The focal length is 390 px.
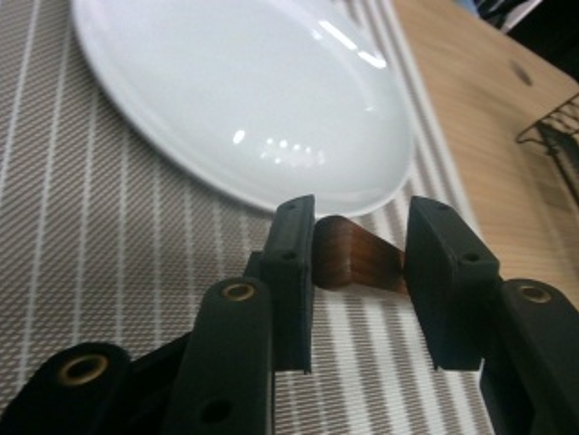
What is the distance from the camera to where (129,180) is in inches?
6.62

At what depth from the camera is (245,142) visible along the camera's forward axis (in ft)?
0.677

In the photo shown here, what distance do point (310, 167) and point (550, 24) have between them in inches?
65.09

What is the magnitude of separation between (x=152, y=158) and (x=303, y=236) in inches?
4.53

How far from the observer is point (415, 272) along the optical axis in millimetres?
99

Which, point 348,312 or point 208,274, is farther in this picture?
point 348,312

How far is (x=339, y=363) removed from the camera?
0.175 m

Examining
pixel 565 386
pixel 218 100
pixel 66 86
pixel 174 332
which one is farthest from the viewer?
pixel 218 100

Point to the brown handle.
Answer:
(359, 260)

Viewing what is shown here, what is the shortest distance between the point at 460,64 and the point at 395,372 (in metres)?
0.361

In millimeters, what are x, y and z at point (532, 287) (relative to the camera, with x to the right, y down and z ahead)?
(44, 13, 67)

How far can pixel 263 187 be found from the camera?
18.5 cm

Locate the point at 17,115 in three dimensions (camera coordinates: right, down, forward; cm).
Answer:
(-10.3, -3.9, 15.9)

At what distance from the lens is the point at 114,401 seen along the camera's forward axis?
2.10 inches

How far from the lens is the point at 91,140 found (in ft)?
0.553

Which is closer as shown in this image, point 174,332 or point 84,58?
point 174,332

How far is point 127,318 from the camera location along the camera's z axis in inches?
5.65

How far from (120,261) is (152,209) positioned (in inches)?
1.03
